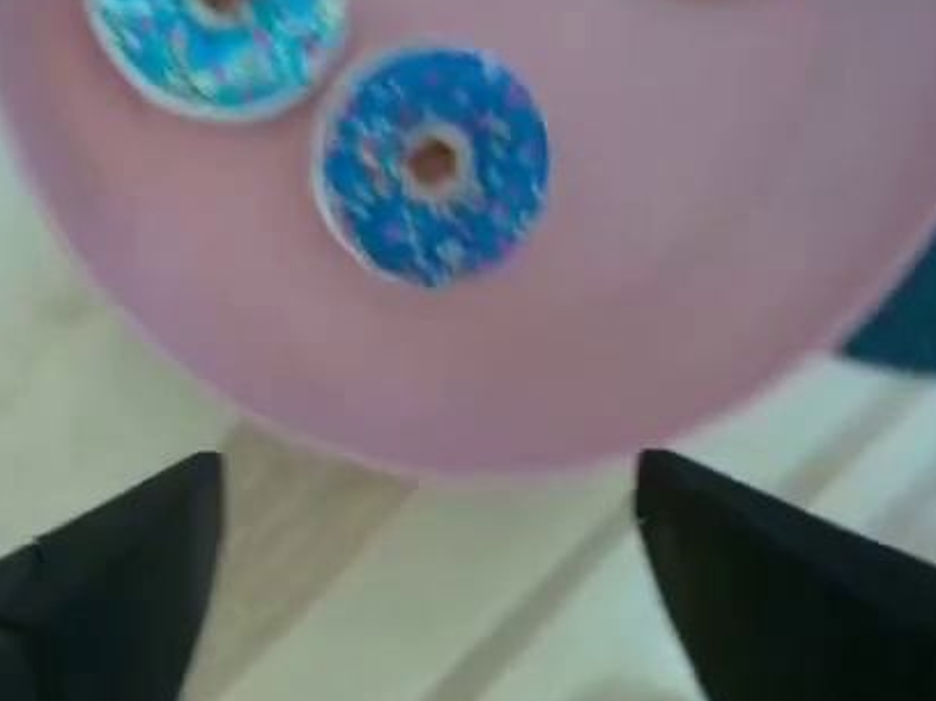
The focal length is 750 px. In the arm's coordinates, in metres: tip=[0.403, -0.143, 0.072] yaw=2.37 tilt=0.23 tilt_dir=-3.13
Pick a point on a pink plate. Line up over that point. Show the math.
Pink plate: pixel (769, 113)
Spot straight below the gripper: (376, 401)
Error right in the picture ≈ 0.088 m
Error up in the picture ≈ 0.062 m
Picture right, in the arm's axes = (cos(yaw), sin(yaw)) = (cos(2.37), sin(2.37)) = (-0.717, 0.697)
Picture up, in the arm's axes = (-sin(yaw), cos(yaw)) = (-0.697, -0.717)
Move = error right × picture right + error up × picture up = 0.088 × (-0.717, 0.697) + 0.062 × (-0.697, -0.717) = (-0.106, 0.017) m
Target = tip + move = (0.403, -0.143) + (-0.106, 0.017) = (0.297, -0.126) m
Distance to move = √((-0.106)² + 0.017²) = 0.107 m
Lined up before moving (within 0.02 m)? 0.107 ≥ 0.02, so no
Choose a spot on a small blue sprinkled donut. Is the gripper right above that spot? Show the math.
Small blue sprinkled donut: pixel (433, 168)
Spot straight below the gripper: (376, 401)
Error right in the picture ≈ 0.011 m
Error up in the picture ≈ 0.049 m
Picture right, in the arm's axes = (cos(yaw), sin(yaw)) = (cos(2.37), sin(2.37)) = (-0.717, 0.697)
Picture up, in the arm's axes = (-sin(yaw), cos(yaw)) = (-0.697, -0.717)
Move = error right × picture right + error up × picture up = 0.011 × (-0.717, 0.697) + 0.049 × (-0.697, -0.717) = (-0.042, -0.027) m
Target = tip + move = (0.403, -0.143) + (-0.042, -0.027) = (0.361, -0.170) m
Distance to move = √((-0.042)² + (-0.027)²) = 0.050 m
Lined up (within 0.02 m)? 0.050 ≥ 0.02, so no
